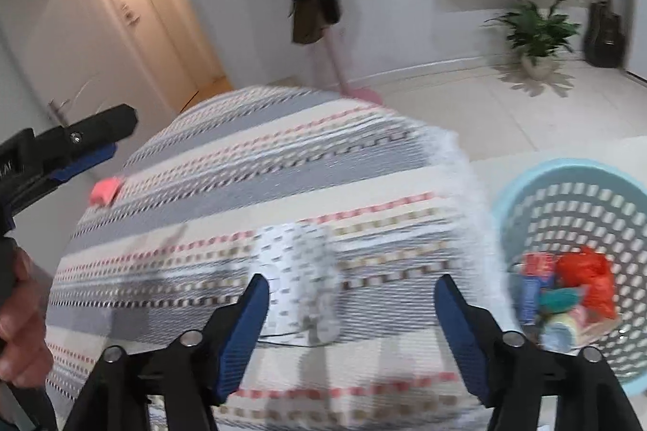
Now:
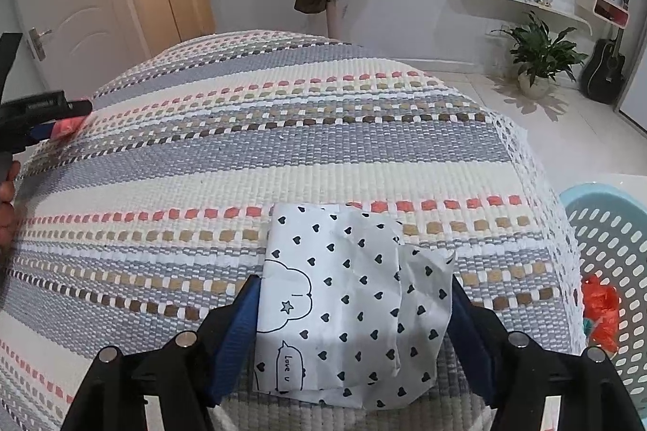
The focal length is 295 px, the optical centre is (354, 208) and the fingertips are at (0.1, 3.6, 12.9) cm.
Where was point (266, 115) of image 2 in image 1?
[255, 166]
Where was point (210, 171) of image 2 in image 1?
[222, 211]
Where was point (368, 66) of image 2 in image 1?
[326, 111]
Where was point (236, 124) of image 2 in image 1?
[235, 176]
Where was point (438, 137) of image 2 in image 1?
[372, 159]
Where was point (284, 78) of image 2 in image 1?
[266, 133]
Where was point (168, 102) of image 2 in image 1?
[188, 163]
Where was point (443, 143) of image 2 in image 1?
[376, 162]
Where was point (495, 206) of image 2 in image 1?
[409, 204]
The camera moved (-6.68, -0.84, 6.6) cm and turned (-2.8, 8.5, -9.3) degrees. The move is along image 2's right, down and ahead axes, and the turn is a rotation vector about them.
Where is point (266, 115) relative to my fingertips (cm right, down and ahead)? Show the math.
In image 1: (255, 166)
Lens distortion: small
Corrected for the turn = (255, 166) rotated by (2.8, -8.5, 9.3) degrees = (212, 128)
Disparity in x = 212 − 266 = -54 px
Pixels from centre = 212 − 354 = -142 px
Depth = (focal length × move right − pixels from centre × move ahead) ÷ disparity = (295 × (-6.68) − (-142) × 6.6) ÷ (-54) = (-1970.6 − (-937.2)) ÷ (-54) = -1033.4 ÷ (-54) = 19.1 cm
Right of the camera ≈ -6.1 cm
Down from the camera ≈ -6.5 cm
Offset = (right, down, depth) − fingertips = (-6.1, -6.5, 19.1) − (0.1, 3.6, 12.9) = (-6.2, -10.1, 6.2) cm
If I closed now, would that point be between the fingertips? no
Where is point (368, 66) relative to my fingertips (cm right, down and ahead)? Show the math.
In image 1: (326, 111)
Lens distortion: small
Corrected for the turn = (326, 111) rotated by (2.8, -8.5, 9.3) degrees = (298, 85)
Disparity in x = 298 − 368 = -70 px
Pixels from centre = 298 − 354 = -56 px
Depth = (focal length × move right − pixels from centre × move ahead) ÷ disparity = (295 × (-6.68) − (-56) × 6.6) ÷ (-70) = (-1970.6 − (-369.6)) ÷ (-70) = -1601 ÷ (-70) = 22.9 cm
Right of the camera ≈ 1.2 cm
Down from the camera ≈ -12.0 cm
Offset = (right, down, depth) − fingertips = (1.2, -12.0, 22.9) − (0.1, 3.6, 12.9) = (1.1, -15.6, 10.0) cm
If I closed now, would that point be between the fingertips? no
